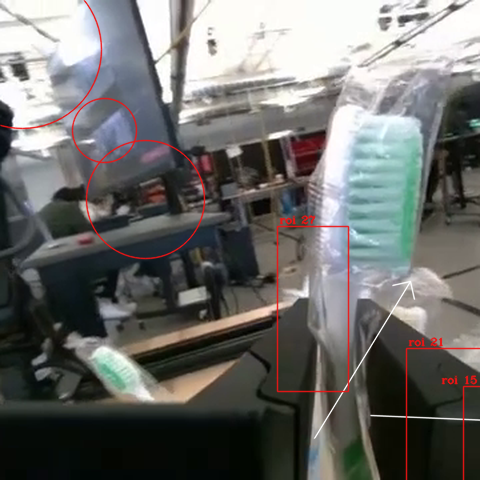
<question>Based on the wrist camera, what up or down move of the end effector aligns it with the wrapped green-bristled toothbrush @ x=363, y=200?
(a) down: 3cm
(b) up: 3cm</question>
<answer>(b) up: 3cm</answer>
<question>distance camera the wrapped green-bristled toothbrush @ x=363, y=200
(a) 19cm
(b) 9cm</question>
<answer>(b) 9cm</answer>
